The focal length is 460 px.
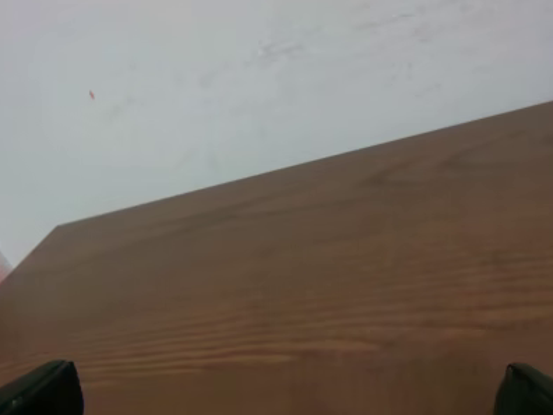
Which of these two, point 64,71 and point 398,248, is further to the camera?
point 64,71

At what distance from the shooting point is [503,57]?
21.23 inches

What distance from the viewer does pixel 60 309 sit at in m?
0.497

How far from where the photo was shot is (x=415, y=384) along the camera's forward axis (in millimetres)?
272

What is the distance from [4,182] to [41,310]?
31.8cm

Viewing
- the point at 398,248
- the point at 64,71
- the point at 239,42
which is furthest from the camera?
the point at 64,71

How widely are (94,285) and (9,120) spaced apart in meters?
0.325

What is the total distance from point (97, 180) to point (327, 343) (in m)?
0.508

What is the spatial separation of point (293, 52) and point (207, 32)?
111mm

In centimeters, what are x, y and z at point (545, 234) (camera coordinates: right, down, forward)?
(21.1, 2.1, 35.0)

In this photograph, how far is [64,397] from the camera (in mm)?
89

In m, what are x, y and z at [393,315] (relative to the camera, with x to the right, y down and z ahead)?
(0.086, 0.079, 0.329)

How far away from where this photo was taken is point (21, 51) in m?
0.621

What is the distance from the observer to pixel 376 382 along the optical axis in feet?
0.929

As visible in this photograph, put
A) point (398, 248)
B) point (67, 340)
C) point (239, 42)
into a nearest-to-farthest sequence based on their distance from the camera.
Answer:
point (398, 248)
point (67, 340)
point (239, 42)

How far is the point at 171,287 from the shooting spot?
1.517 ft

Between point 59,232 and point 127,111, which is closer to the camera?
point 127,111

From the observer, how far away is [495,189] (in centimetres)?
42.4

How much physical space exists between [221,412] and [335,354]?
88mm

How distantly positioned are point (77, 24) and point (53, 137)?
0.173 metres

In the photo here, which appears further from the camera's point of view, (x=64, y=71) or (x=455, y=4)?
(x=64, y=71)

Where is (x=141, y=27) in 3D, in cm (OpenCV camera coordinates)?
(-17.0, -22.8, 58.3)

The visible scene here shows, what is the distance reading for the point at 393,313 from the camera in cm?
32.9
